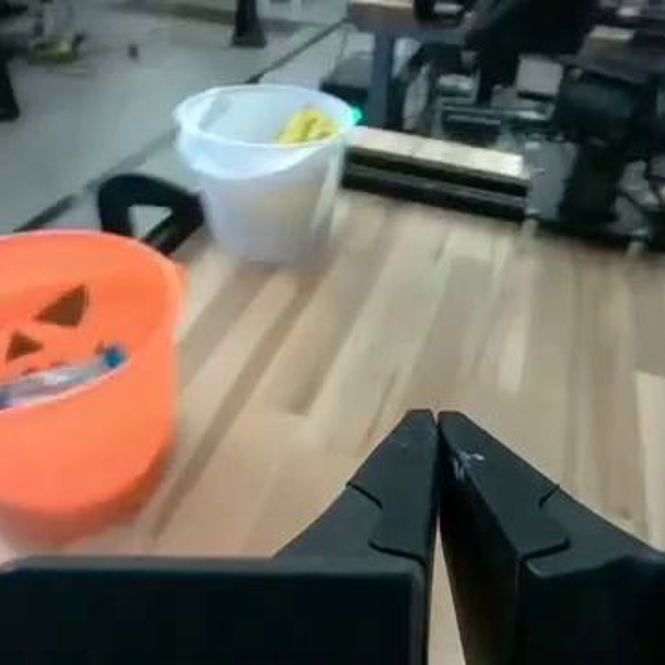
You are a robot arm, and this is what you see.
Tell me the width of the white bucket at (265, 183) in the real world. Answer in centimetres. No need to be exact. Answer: 12
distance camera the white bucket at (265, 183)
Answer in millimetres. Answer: 474
